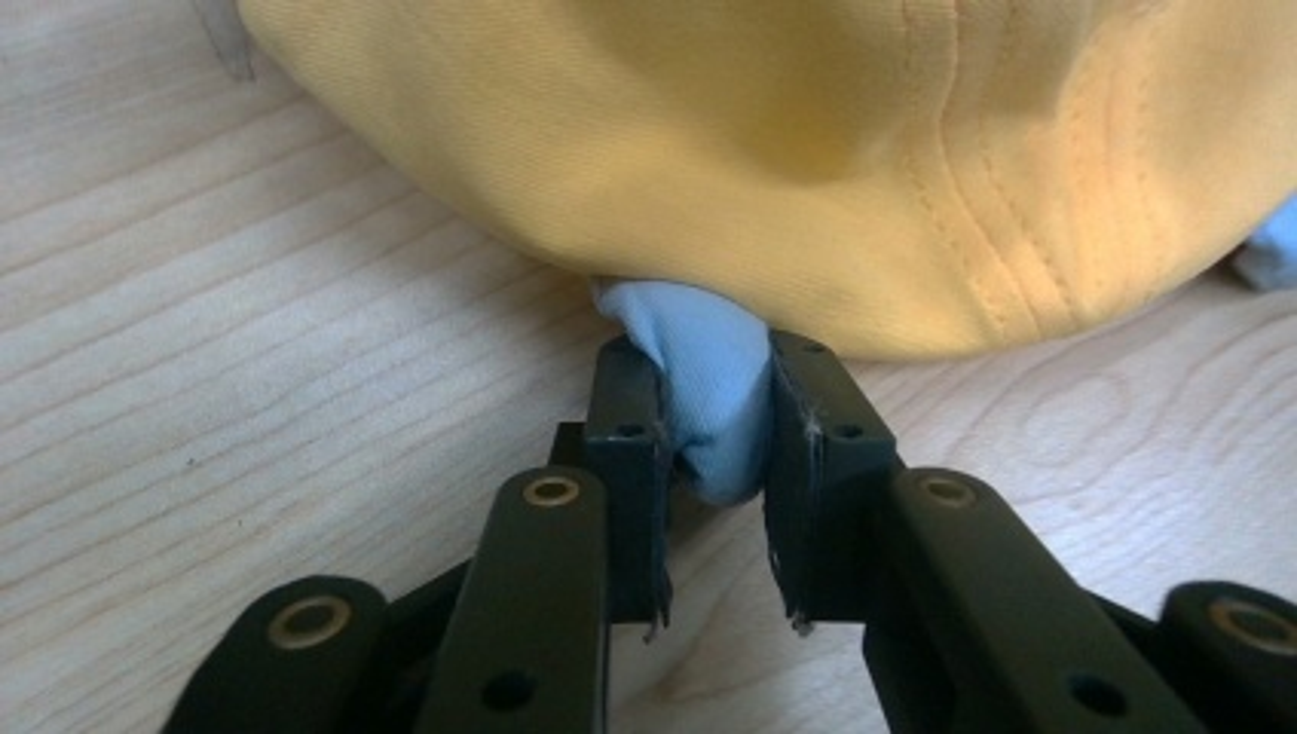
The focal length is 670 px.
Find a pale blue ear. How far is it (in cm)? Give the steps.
Position in the image: (705, 341)
Edges: (664, 283), (762, 470)
Span in the image = sqrt((762 - 664)^2 + (470 - 283)^2) = 211 px
Physical span: about 2.9 cm
Distance = focal length * physical span / span in the image = 670 * 2.9 / 211 = 9.2 cm
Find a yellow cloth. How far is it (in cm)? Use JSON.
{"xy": [937, 175], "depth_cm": 10.4}
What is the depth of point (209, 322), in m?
0.121
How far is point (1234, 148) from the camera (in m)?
0.111
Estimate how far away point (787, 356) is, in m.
0.091
